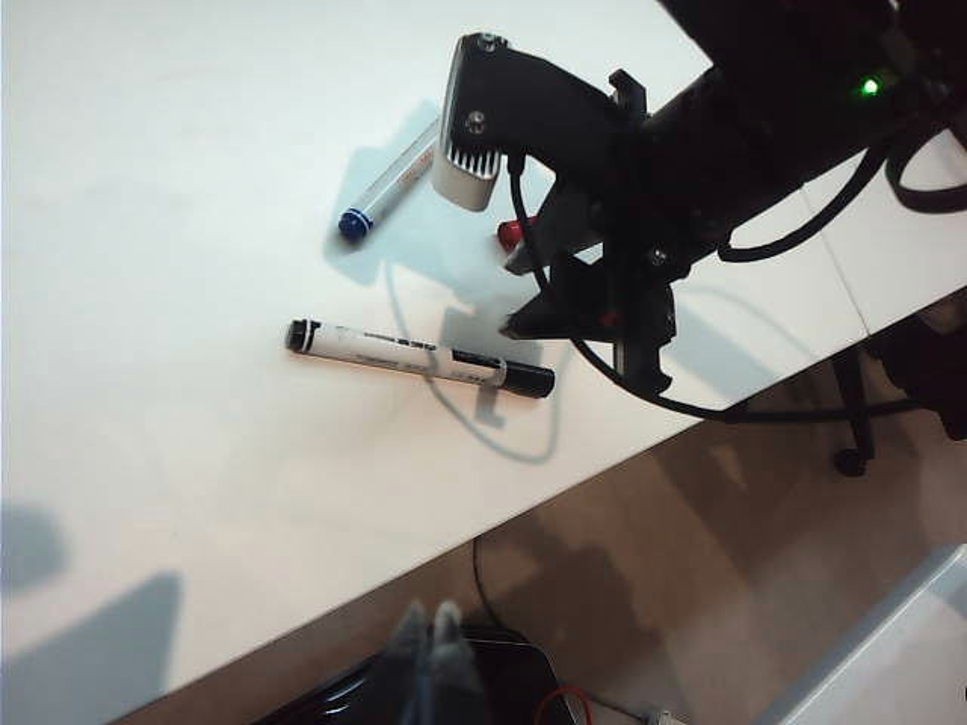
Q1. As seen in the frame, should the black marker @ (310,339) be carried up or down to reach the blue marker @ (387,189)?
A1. Up

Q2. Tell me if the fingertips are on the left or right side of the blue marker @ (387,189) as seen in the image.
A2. Right

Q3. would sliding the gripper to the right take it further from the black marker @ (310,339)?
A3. Yes

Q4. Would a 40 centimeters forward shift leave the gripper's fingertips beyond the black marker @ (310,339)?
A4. Yes

